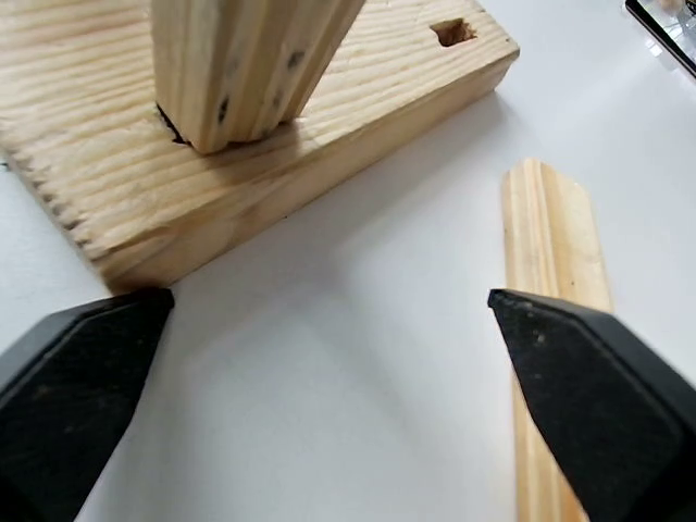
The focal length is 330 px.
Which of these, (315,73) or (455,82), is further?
(455,82)

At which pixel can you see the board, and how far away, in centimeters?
[327,152], 10.5 centimeters

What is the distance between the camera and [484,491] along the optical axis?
0.104 meters

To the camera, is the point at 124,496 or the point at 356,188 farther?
the point at 356,188

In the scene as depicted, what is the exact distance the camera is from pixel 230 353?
0.095 m

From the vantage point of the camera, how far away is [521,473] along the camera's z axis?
4.33 inches

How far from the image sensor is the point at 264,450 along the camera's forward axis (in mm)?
87

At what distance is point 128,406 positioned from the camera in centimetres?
7.9

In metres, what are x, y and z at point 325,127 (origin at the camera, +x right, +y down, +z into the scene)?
(-0.005, -0.049, 0.106)

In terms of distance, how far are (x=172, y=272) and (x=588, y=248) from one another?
0.180 metres

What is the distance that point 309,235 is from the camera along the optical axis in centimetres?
12.0

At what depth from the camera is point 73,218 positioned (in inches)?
2.79

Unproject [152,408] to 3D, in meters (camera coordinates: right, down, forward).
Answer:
(-0.048, 0.032, 0.084)

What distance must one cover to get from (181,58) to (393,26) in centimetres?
11.8

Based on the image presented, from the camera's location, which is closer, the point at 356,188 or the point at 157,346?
the point at 157,346

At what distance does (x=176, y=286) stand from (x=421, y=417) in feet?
0.282

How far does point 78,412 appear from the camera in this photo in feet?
0.208

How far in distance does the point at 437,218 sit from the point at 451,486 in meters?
0.103
